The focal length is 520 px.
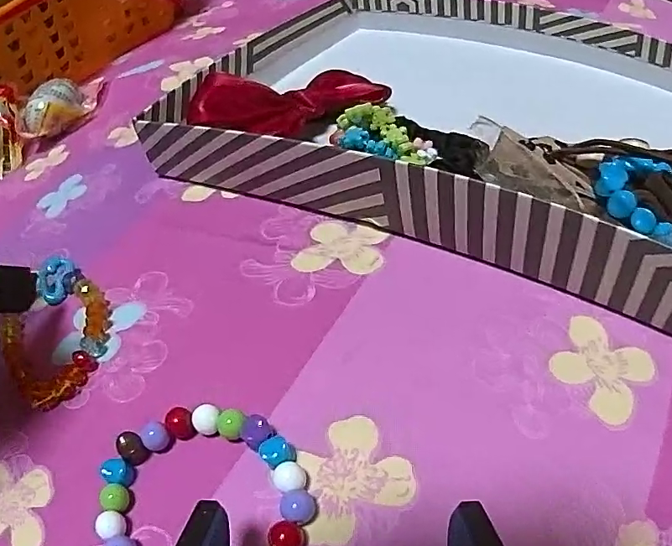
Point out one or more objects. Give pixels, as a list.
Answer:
- multicoloured bead bracelet [200, 492]

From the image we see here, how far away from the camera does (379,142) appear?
230 millimetres

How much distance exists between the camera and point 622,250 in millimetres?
144

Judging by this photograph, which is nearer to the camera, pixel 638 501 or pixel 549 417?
pixel 638 501

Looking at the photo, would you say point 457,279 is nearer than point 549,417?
No

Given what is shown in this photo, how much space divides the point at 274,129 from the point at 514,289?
0.446 ft

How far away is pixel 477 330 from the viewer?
167mm

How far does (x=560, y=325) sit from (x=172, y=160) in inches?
7.72

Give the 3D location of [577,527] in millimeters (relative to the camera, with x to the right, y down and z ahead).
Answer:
(66, 65, 115)

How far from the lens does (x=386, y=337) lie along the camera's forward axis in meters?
0.170

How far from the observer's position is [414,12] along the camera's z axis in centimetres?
35.4

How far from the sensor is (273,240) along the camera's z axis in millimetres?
215

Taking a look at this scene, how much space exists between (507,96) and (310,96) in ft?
0.373

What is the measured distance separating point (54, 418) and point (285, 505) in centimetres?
10.0

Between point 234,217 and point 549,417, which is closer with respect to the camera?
point 549,417

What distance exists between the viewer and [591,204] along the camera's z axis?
6.99 inches

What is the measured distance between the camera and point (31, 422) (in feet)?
0.547

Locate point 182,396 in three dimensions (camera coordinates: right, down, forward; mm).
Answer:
(-52, 40, 165)
